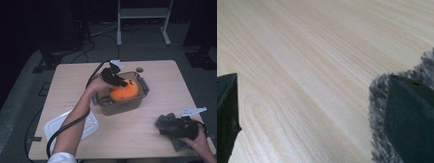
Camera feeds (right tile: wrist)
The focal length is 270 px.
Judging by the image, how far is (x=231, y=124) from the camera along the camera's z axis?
0.278ft

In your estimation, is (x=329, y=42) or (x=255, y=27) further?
(x=255, y=27)

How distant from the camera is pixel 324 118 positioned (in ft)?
0.57

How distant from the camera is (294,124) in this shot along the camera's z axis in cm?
17.8

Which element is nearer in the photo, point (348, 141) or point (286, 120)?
point (348, 141)

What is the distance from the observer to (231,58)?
23.8 centimetres

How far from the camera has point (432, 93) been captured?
89 mm

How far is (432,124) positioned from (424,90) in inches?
0.63

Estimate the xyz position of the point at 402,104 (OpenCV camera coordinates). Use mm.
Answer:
(25, 8, 94)

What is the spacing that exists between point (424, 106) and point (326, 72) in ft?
0.39

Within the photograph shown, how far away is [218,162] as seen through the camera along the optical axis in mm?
73

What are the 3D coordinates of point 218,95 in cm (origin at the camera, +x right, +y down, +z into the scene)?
(-3.3, 0.4, 7.8)

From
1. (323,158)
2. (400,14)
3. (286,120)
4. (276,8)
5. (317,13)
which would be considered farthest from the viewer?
(276,8)

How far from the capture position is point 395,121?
0.322 feet

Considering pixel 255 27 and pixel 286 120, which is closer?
pixel 286 120

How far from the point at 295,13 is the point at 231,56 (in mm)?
72

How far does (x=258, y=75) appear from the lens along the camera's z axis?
0.704 ft

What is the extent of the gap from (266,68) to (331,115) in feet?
0.24

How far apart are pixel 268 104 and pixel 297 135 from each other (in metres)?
0.04

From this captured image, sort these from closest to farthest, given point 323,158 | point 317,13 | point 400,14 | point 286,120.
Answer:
point 323,158 → point 286,120 → point 400,14 → point 317,13

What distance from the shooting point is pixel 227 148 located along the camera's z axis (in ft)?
0.27

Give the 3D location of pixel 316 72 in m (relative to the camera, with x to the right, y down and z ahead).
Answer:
(-0.007, -0.007, 0.198)

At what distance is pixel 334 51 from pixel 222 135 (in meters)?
0.14
